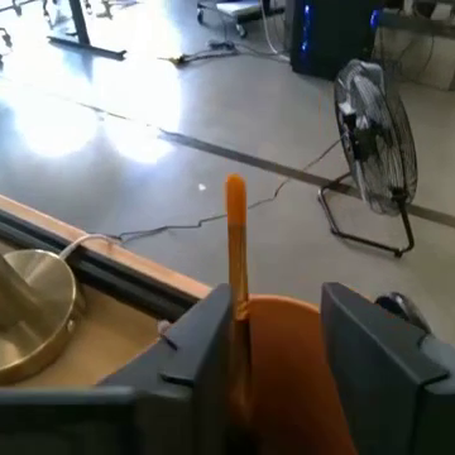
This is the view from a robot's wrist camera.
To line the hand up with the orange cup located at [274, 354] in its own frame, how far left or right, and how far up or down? right 0.2 centimeters; down 6.0 centimeters
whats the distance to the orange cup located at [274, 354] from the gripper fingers 7.9 centimeters
